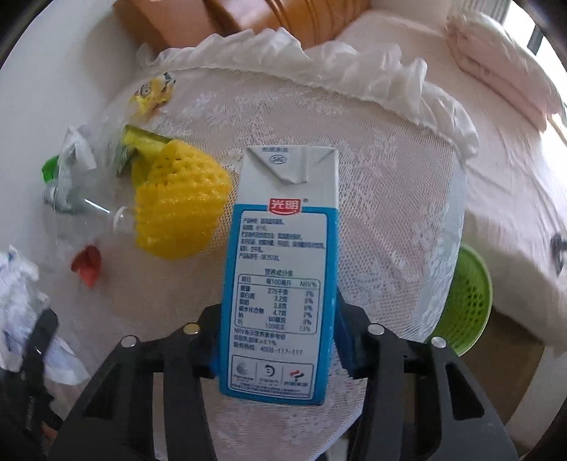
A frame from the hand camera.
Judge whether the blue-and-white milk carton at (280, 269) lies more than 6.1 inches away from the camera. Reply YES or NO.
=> NO
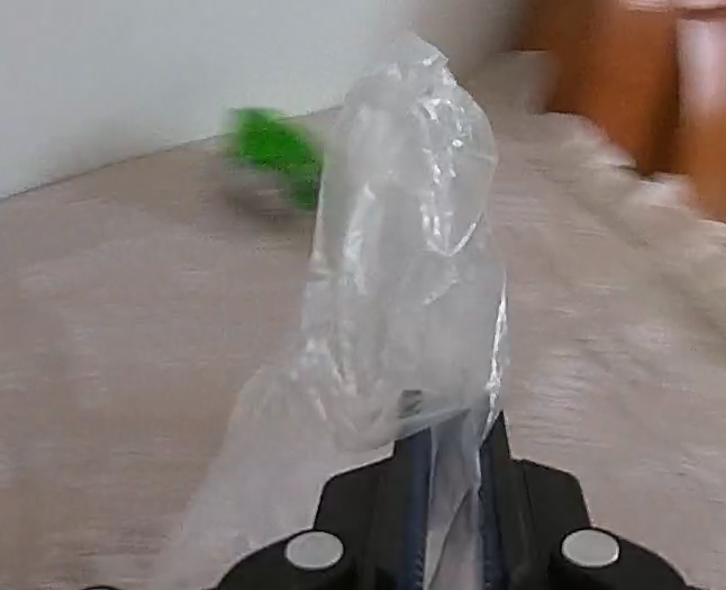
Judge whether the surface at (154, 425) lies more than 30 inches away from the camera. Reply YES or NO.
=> NO
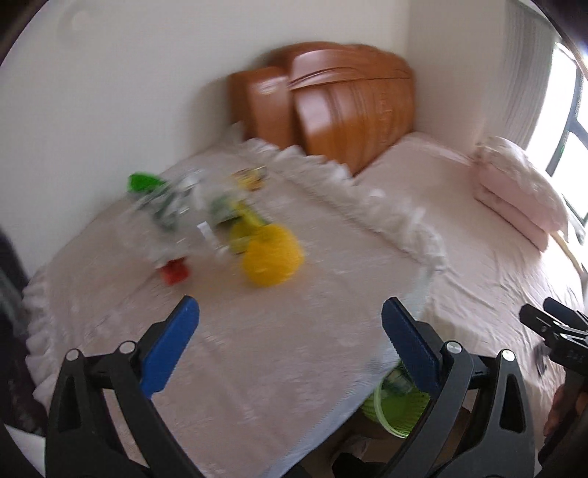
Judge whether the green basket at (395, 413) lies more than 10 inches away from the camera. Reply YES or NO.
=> YES
